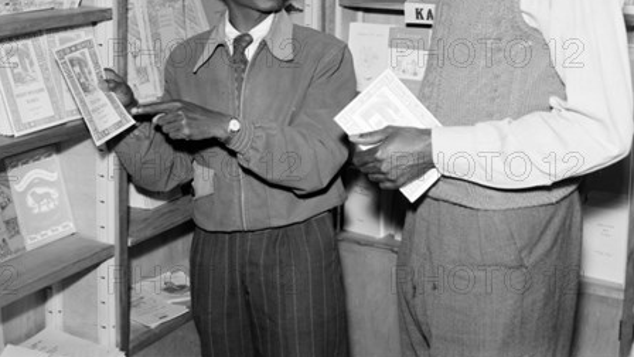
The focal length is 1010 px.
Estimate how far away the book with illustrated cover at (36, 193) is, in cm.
285.4
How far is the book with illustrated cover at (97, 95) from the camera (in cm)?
259.2
